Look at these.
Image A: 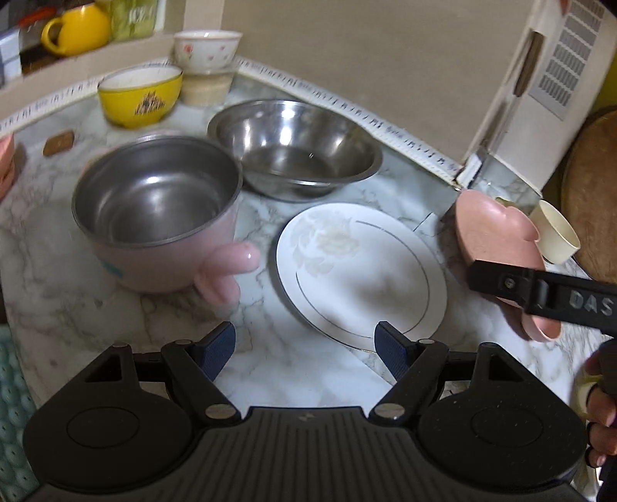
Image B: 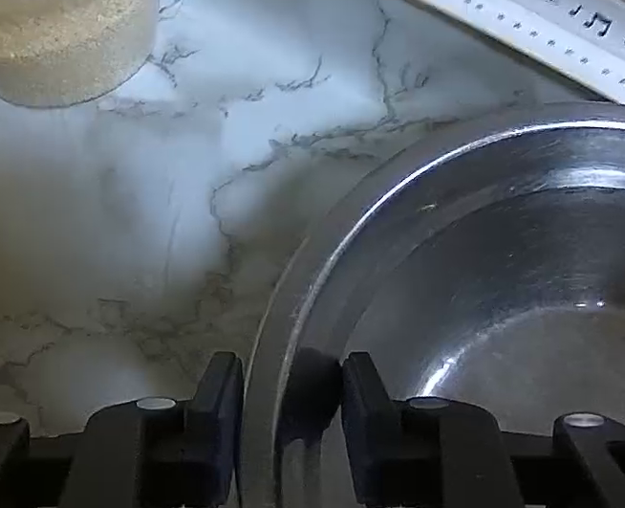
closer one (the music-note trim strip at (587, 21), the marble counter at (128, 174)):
The music-note trim strip
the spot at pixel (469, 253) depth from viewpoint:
18.0cm
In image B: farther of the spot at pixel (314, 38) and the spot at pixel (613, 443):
The spot at pixel (314, 38)
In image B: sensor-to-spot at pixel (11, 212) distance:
23.0cm
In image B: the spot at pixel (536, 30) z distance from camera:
20.6cm
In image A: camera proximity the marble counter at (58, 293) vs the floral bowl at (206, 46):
The marble counter
